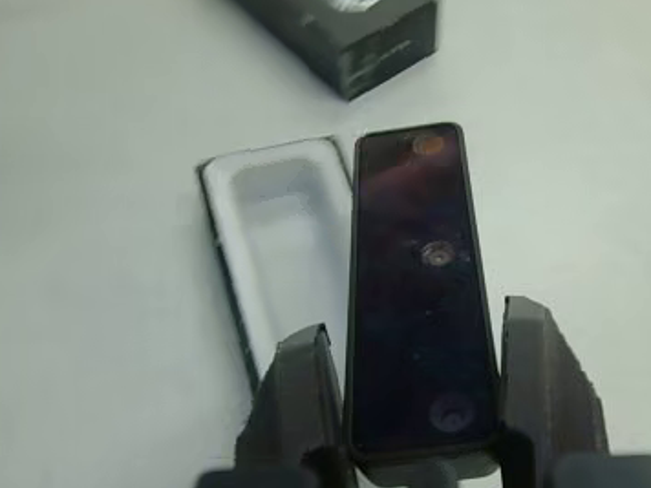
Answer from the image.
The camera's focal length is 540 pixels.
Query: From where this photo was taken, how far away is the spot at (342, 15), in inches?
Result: About 9.3in.
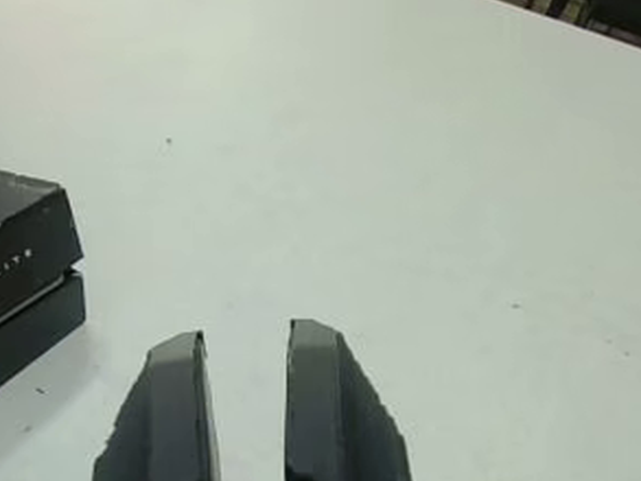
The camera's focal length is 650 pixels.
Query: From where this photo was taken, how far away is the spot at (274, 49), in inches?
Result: About 18.1in.
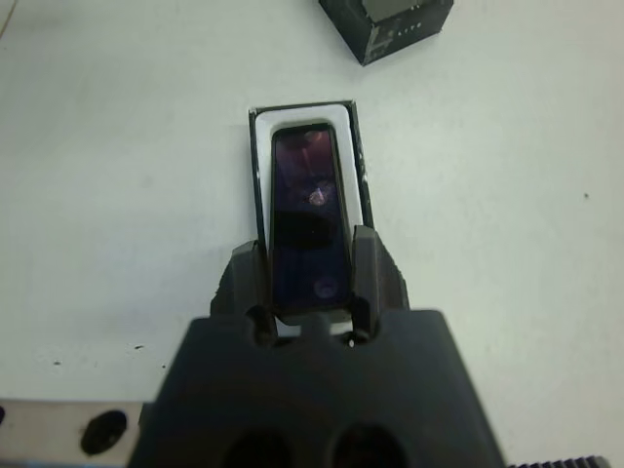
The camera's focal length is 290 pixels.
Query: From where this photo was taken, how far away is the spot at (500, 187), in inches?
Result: About 6.2in.
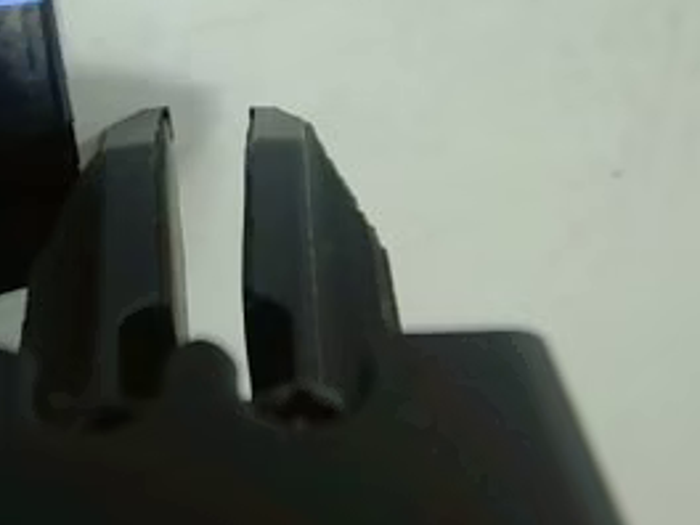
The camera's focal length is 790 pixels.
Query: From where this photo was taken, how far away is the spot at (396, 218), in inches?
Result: About 6.3in.
